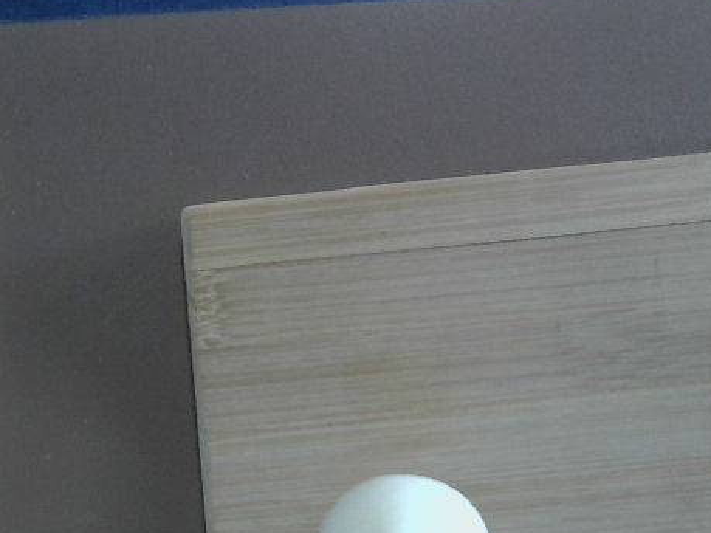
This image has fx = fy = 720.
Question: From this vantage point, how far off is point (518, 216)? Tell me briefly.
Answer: I'd say 209 mm.

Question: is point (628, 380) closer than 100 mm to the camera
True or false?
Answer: False.

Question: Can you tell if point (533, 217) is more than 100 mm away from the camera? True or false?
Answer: True.

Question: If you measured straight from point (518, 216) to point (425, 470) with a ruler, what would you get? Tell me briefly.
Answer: ~78 mm

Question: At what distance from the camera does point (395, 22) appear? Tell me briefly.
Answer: About 227 mm.

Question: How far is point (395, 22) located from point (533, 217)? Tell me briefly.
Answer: Roughly 76 mm in a straight line.

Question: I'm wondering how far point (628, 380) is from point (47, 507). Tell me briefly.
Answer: About 180 mm apart.

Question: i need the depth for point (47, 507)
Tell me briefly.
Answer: Estimated at 223 mm.

